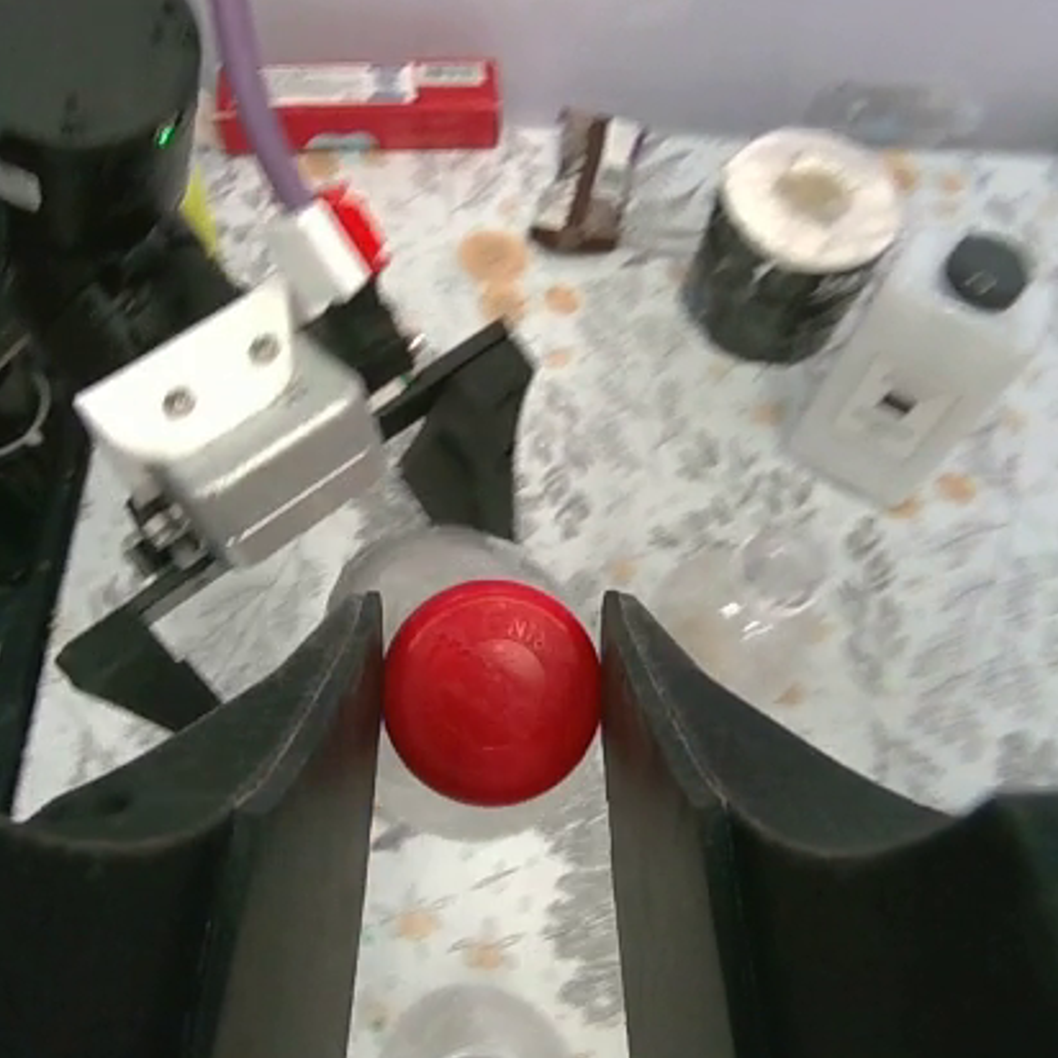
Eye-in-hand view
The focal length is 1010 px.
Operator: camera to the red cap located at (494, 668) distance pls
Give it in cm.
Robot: roughly 13.3 centimeters
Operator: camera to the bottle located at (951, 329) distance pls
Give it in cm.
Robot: roughly 45.8 centimeters
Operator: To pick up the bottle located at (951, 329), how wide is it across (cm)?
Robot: roughly 7.5 centimeters
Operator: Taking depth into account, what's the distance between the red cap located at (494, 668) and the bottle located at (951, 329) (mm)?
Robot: roughly 396 millimeters
